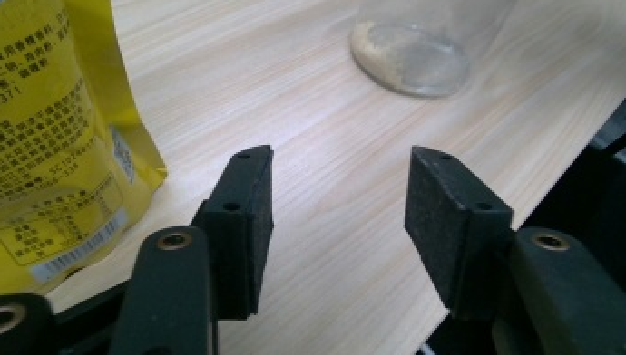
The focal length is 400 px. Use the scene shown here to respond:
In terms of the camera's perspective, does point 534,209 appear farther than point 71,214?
Yes

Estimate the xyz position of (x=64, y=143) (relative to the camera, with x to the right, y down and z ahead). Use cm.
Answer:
(-6.7, -0.9, 10.6)

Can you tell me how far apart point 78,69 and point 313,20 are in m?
0.19

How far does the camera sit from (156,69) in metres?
0.22

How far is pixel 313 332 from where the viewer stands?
5.89 inches

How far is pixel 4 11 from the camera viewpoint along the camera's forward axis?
0.08 meters

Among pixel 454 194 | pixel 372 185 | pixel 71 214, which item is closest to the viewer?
pixel 454 194

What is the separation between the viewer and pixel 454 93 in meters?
0.24

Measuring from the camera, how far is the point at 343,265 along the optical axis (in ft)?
0.55

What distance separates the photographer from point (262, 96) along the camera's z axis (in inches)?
8.54

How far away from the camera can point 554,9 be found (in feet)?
1.04

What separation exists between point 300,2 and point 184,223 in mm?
182

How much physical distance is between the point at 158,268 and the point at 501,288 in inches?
2.51

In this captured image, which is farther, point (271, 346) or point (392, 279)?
point (392, 279)

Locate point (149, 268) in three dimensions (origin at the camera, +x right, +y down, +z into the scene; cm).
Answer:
(-2.7, 1.5, 6.5)

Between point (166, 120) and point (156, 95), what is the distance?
19 millimetres

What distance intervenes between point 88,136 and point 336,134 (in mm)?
123

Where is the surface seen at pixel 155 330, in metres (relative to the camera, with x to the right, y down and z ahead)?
(-0.021, 0.021, 0.053)

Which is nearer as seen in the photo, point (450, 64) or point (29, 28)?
point (29, 28)

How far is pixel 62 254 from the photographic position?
134mm

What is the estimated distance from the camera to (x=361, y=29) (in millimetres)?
233

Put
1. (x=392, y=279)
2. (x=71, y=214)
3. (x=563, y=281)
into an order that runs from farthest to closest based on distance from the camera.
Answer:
(x=392, y=279) > (x=71, y=214) > (x=563, y=281)

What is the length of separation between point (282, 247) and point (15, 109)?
0.11 meters
